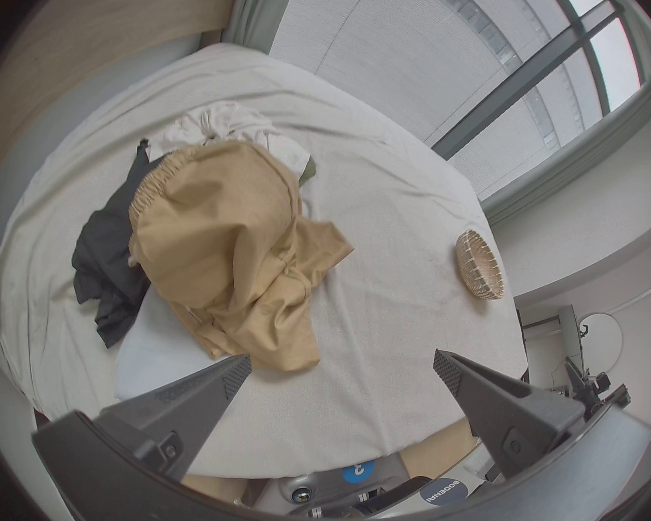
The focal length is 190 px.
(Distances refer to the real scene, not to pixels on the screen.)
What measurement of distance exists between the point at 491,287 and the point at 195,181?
2.949ft

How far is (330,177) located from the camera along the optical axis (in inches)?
18.28

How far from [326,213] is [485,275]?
707 millimetres

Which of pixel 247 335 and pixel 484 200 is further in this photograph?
pixel 484 200

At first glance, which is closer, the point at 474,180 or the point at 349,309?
the point at 349,309

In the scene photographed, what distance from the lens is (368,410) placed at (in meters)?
0.28

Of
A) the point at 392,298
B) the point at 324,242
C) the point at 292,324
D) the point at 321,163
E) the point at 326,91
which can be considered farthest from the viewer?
the point at 326,91

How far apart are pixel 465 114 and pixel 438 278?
4.419ft

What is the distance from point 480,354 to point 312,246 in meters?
0.62

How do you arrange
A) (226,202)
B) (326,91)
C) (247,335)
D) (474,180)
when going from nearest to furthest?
1. (226,202)
2. (247,335)
3. (326,91)
4. (474,180)

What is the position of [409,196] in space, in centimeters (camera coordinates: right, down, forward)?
(28.6, -22.2, 60.8)

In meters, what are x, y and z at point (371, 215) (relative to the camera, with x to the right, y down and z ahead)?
(0.115, -0.113, 0.474)

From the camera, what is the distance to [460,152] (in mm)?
1133

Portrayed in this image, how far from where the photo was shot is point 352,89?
934 millimetres

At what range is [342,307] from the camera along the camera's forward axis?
33.9 centimetres

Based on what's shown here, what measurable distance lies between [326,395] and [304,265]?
204 millimetres

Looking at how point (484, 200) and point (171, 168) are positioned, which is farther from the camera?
point (484, 200)

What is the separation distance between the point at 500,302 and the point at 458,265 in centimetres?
39.3

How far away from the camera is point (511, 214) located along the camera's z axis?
1.31 metres

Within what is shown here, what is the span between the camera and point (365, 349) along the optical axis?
32.3 centimetres

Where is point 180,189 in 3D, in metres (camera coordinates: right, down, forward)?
(-0.138, -0.066, 0.153)

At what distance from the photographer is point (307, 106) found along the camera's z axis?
56.9 centimetres

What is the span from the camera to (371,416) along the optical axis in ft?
0.89
